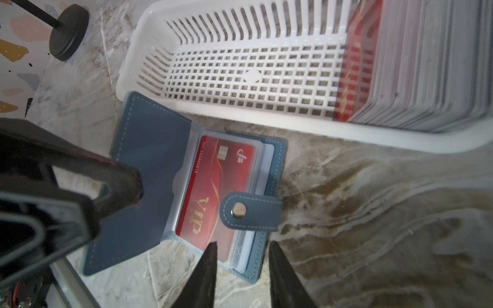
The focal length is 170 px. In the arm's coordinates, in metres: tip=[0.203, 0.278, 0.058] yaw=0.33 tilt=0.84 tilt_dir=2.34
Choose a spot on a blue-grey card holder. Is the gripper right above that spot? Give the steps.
Blue-grey card holder: pixel (149, 149)
Where the gripper would land: (262, 239)
Offset right in the image ≈ -0.066 m
Offset up in the image ≈ 0.058 m
Image right, in the arm's axes = (cos(yaw), sin(yaw)) = (cos(0.33), sin(0.33)) = (0.946, 0.324)
Image up, in the arm's axes = (-sin(yaw), cos(yaw)) = (-0.324, 0.946)
Move = offset right × image right + offset up × image up = -0.066 × (0.946, 0.324) + 0.058 × (-0.324, 0.946) = (-0.081, 0.033) m
Target = tip + move = (0.203, 0.278) + (-0.081, 0.033) = (0.122, 0.311) m
Length of the move = √((-0.081)² + 0.033²) = 0.087 m
Lined up (within 0.02 m)? 0.087 ≥ 0.02, so no
